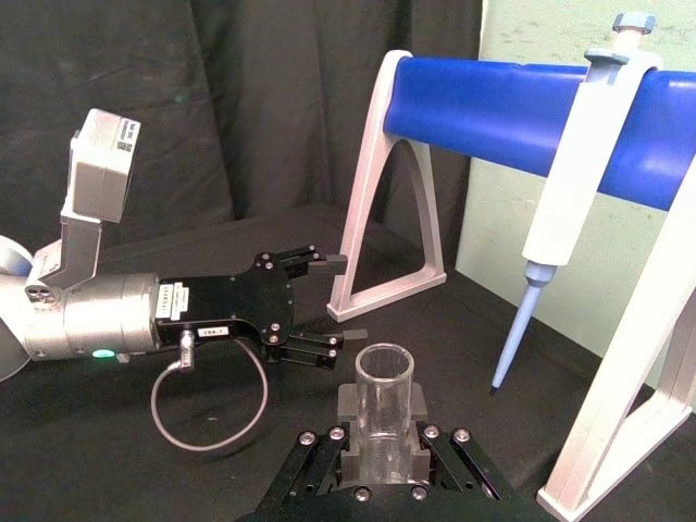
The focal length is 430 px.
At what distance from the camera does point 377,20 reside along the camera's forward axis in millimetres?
713

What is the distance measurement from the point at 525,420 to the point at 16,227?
71.2 centimetres

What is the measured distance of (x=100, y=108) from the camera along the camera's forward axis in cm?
59.4

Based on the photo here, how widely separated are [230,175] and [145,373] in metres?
0.42

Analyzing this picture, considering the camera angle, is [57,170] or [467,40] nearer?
[57,170]

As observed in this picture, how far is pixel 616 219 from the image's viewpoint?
2.246 ft

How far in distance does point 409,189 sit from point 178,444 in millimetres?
697

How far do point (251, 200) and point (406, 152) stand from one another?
40.2cm

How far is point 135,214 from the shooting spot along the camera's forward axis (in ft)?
2.23

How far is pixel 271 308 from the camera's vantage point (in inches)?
12.54

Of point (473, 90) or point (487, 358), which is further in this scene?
point (487, 358)

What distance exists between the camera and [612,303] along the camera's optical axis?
73.3cm

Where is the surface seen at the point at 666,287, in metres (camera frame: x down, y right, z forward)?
(0.013, 0.167, 0.222)

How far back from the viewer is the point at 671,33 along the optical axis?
553 millimetres

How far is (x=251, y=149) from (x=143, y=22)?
0.789 feet

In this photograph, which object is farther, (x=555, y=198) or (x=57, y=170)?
(x=57, y=170)

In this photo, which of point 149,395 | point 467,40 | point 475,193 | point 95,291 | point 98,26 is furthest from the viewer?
point 475,193

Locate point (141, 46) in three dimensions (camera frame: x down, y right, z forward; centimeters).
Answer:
(-29.6, -28.2, 58.2)

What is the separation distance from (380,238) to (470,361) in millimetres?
303

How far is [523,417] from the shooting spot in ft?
1.24

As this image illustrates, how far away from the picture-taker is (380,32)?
72.3cm

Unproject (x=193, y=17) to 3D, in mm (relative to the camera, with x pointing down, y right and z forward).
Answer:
(-345, -218, 600)

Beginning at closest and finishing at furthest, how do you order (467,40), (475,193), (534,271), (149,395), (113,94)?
(534,271) < (149,395) < (113,94) < (467,40) < (475,193)
